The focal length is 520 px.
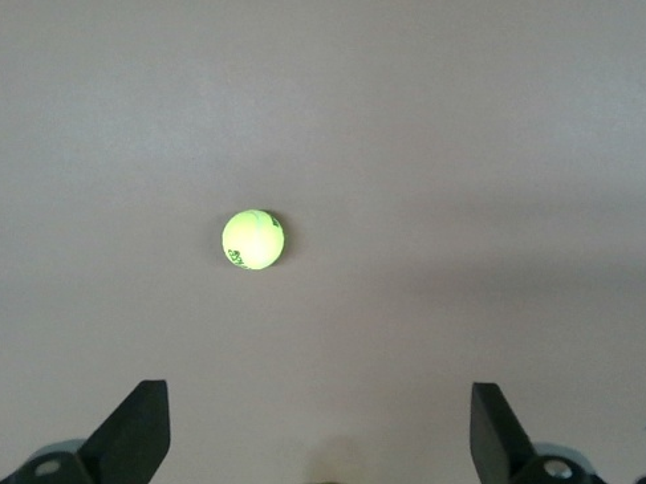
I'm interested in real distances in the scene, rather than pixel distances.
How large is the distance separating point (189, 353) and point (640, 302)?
559mm

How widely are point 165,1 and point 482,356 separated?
0.564m

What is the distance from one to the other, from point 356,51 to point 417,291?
29.3 centimetres

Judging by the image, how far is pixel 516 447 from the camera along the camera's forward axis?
0.381 ft

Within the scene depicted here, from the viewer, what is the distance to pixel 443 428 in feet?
2.135

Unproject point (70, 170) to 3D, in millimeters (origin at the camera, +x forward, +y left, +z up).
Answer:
(623, 299, 86)

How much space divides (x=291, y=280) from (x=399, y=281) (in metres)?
0.132

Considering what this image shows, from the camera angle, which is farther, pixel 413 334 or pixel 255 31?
pixel 413 334

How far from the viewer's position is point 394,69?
582 mm

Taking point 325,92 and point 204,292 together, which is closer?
point 325,92

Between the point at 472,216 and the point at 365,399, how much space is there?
0.865 ft

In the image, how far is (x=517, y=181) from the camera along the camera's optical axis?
0.595 m

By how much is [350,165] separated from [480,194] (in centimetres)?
15.8

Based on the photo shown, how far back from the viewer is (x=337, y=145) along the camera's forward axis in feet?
1.969

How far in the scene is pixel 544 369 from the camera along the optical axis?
2.067 ft

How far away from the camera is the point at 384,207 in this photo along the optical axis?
23.98 inches

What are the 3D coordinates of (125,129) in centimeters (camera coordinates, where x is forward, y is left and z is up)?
(61.2, 23.2, 13.3)

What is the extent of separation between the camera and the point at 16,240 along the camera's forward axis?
641mm

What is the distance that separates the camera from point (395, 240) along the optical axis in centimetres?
61.5

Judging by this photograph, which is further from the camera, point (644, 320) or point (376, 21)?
point (644, 320)

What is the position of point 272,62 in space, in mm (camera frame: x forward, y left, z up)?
(589, 58, 207)
